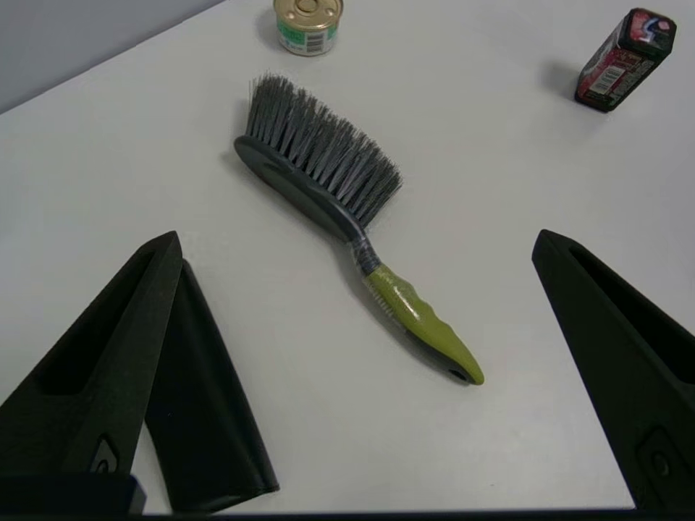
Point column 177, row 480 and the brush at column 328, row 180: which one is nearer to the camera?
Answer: point column 177, row 480
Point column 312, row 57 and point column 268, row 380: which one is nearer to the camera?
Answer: point column 268, row 380
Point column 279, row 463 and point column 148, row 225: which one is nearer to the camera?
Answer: point column 279, row 463
